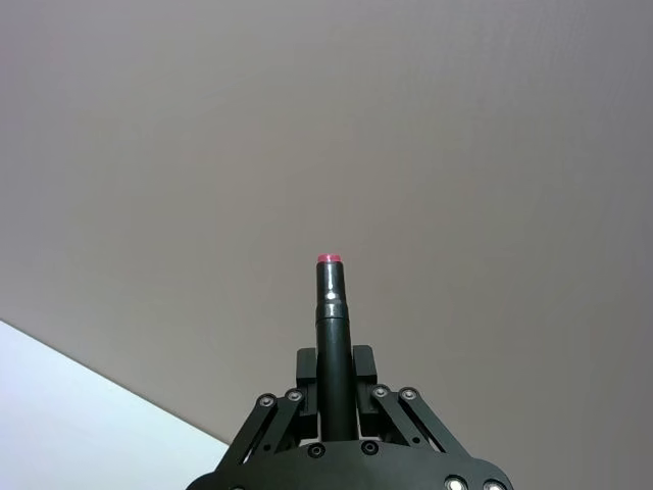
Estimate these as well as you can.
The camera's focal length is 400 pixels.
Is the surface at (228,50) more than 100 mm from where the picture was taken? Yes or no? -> yes
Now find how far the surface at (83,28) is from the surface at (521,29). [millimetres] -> Close to 369 mm.
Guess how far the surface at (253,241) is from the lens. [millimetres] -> It's roughly 330 mm from the lens.
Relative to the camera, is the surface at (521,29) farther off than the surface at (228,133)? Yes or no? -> no
